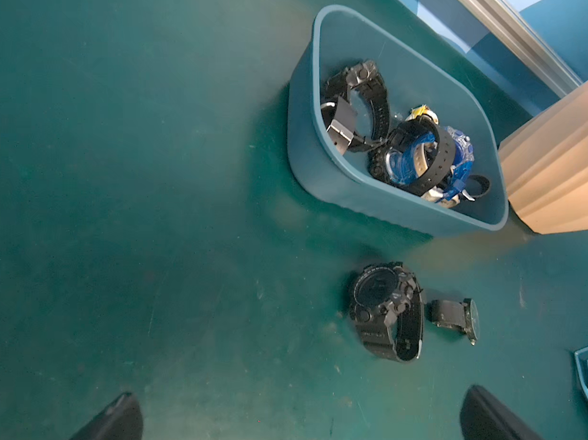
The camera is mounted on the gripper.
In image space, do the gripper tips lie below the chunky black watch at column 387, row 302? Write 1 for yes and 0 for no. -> 1
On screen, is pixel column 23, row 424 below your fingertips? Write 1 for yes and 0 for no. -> 1
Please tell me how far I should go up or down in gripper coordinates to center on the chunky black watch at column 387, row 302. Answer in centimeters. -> down 7.6 centimeters
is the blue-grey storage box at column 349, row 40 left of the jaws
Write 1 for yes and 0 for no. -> 0
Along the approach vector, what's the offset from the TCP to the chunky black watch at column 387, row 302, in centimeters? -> 11.3 centimeters
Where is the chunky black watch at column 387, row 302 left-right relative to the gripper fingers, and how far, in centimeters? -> right 6.2 centimeters
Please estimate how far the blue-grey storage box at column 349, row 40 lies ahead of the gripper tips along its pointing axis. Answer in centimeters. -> 26.2 centimeters
